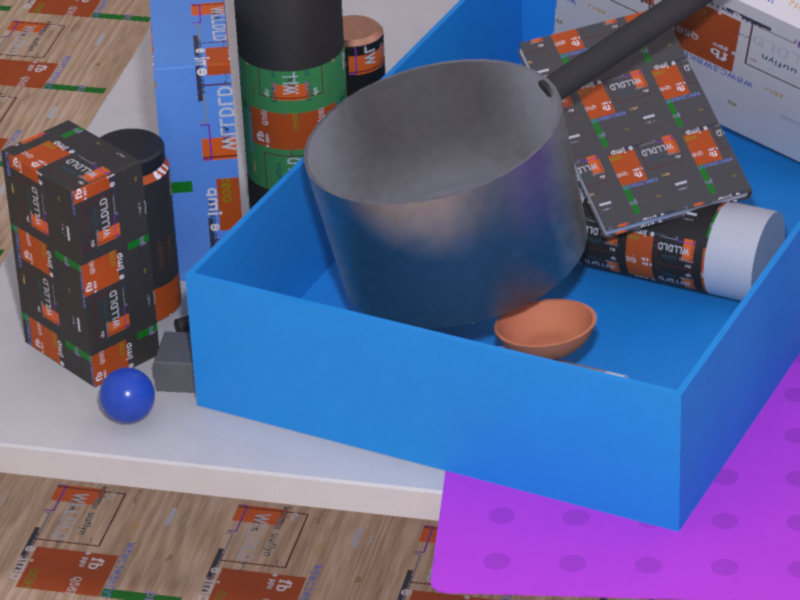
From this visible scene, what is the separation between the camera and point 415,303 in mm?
2286

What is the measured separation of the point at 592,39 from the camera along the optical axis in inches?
97.85

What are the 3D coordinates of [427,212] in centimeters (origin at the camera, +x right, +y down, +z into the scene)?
(2.0, -6.4, 223.1)

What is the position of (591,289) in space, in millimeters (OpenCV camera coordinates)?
(155, -8, 2469)

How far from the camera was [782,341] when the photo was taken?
2.336 metres

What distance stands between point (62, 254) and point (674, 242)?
1.583ft

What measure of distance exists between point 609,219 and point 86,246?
41.1 centimetres

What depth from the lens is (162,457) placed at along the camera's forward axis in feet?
7.562

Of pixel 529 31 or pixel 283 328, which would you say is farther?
pixel 529 31

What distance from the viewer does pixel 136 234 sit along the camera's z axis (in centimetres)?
235.1

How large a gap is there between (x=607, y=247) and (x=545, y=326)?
0.456 ft

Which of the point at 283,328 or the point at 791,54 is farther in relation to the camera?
the point at 791,54

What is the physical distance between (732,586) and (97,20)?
2.259 m

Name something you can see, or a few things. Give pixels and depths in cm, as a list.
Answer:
- block (174, 364): 236.1 cm
- ball (127, 395): 231.7 cm

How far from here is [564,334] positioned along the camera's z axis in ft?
7.629

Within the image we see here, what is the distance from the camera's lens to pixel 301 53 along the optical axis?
8.117ft

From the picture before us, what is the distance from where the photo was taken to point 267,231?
2393mm

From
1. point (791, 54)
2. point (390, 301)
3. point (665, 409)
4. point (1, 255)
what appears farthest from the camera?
point (1, 255)
